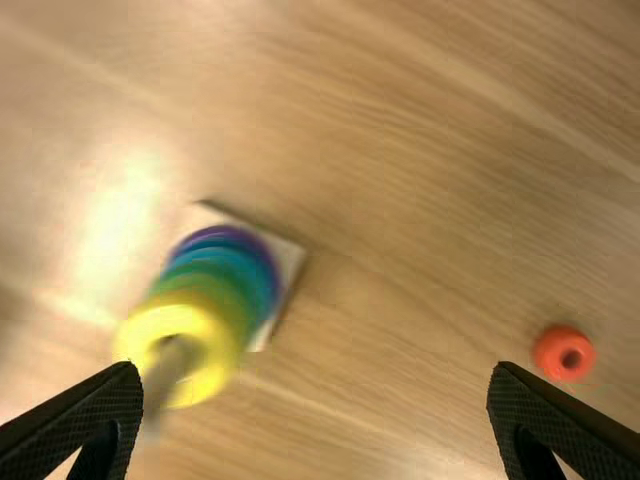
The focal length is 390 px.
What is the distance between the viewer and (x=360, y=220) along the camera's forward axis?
0.286 metres

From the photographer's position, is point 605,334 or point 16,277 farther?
point 605,334

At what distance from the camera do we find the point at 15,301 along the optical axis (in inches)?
11.13

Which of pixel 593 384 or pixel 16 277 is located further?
pixel 593 384

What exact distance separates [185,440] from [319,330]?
142mm

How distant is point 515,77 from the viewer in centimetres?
27.4

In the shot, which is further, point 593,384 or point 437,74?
point 593,384

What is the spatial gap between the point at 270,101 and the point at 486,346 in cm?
25.1

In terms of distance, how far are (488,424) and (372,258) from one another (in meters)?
0.177

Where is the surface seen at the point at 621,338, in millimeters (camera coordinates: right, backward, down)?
(253, -316, 80)

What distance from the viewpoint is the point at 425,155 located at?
28.0cm

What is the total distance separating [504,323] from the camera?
307 mm

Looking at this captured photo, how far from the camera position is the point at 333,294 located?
29.5 centimetres

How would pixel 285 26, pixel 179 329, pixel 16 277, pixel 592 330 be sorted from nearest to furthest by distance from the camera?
pixel 179 329, pixel 285 26, pixel 16 277, pixel 592 330

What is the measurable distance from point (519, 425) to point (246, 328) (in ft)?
0.394

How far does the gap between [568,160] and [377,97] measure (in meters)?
0.152

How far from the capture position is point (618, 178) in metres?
0.291

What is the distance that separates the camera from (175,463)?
31.3cm

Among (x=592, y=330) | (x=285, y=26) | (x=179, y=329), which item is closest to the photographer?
(x=179, y=329)

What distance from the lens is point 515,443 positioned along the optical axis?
0.267ft

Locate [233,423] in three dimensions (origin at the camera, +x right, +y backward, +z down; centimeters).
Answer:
(-6.4, -31.0, 14.6)

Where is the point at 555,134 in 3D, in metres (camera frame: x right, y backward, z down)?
(0.178, -0.283, -0.079)

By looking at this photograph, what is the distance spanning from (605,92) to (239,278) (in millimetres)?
293
